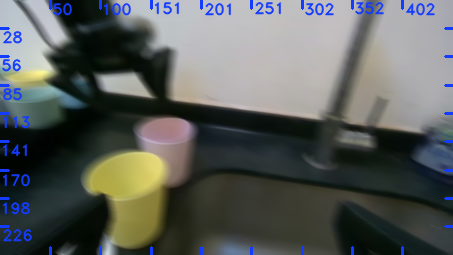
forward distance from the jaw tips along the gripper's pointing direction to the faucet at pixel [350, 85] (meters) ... 0.265
